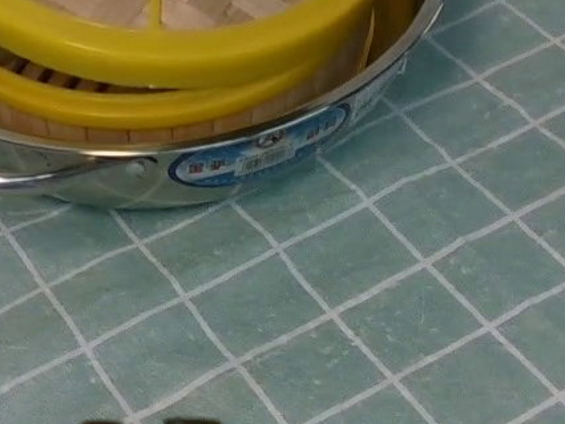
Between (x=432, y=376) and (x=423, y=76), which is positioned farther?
(x=423, y=76)

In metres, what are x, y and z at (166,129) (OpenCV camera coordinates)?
(-0.047, -0.034, 0.487)

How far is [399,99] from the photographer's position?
1.956ft

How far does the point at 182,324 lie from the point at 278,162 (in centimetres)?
8.5

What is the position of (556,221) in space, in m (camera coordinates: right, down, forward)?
(0.117, 0.004, 0.541)

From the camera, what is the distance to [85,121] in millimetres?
482

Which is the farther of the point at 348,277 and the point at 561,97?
the point at 561,97

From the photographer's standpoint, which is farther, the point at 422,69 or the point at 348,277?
the point at 422,69

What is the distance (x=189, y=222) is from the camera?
0.534 meters

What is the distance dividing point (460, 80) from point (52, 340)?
9.72 inches

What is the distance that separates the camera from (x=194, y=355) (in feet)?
1.586

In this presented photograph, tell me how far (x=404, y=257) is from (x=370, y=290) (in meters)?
0.025

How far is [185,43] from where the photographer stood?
1.539 ft

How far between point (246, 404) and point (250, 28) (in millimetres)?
149

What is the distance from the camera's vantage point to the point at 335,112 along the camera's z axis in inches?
20.01

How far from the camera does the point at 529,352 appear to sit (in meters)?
0.491

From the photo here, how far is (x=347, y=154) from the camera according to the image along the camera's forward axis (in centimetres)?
56.7

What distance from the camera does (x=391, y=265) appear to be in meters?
0.521

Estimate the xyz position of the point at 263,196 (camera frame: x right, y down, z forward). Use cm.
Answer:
(-0.8, -0.7, 54.7)

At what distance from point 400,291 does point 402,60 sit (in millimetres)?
98

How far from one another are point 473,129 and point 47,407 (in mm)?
245
